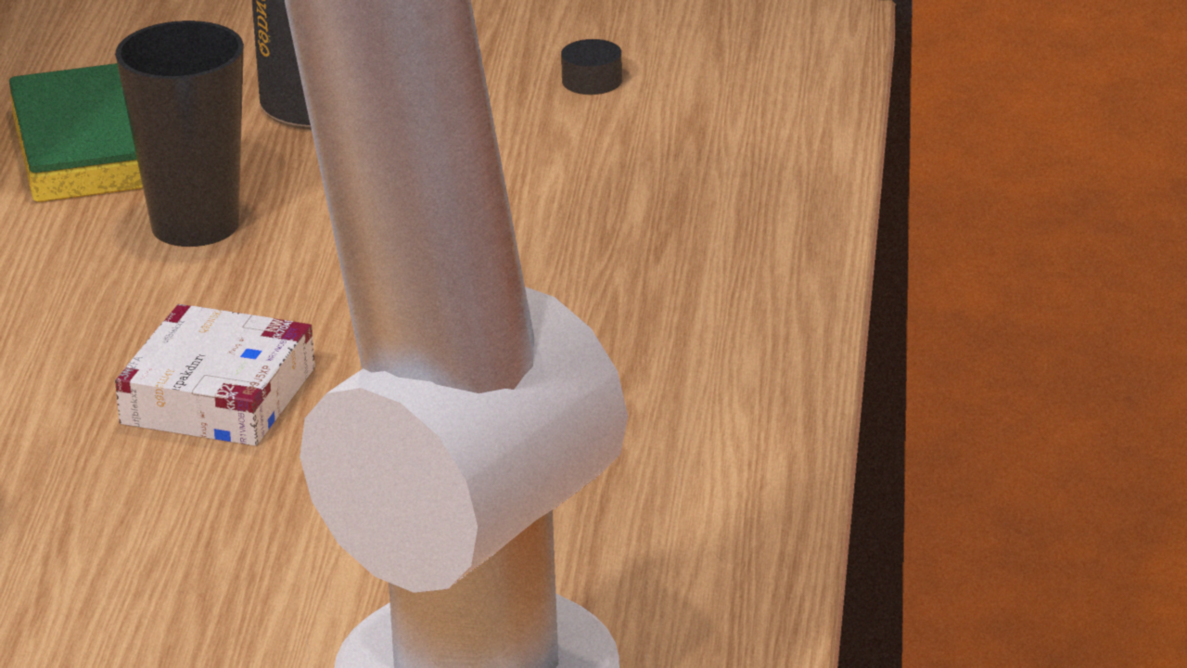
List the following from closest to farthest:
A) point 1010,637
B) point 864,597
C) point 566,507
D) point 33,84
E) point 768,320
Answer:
1. point 566,507
2. point 768,320
3. point 33,84
4. point 864,597
5. point 1010,637

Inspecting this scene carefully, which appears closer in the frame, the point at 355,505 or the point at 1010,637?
the point at 355,505

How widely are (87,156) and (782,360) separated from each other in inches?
17.03

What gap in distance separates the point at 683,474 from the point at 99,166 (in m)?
0.446

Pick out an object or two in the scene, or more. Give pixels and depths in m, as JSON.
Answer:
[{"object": "sponge", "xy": [74, 133], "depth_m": 2.294}, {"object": "box", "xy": [215, 374], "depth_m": 2.058}]

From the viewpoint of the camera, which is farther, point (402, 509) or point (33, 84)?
point (33, 84)

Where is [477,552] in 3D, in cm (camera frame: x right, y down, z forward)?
(-5.0, 9.3, 171.5)

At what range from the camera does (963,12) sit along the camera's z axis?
419.4 cm

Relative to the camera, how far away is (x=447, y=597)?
1766mm

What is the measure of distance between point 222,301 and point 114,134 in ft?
0.548

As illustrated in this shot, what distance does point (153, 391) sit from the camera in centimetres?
205.3

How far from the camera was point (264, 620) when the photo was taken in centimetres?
191.7

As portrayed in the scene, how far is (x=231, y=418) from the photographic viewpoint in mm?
2045

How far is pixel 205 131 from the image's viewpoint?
218.7cm

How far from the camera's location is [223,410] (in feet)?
6.707

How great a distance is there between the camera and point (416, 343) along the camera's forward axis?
170.6cm

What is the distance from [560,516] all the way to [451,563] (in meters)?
0.267

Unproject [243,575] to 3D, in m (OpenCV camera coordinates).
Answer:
(-0.170, 0.117, 1.950)
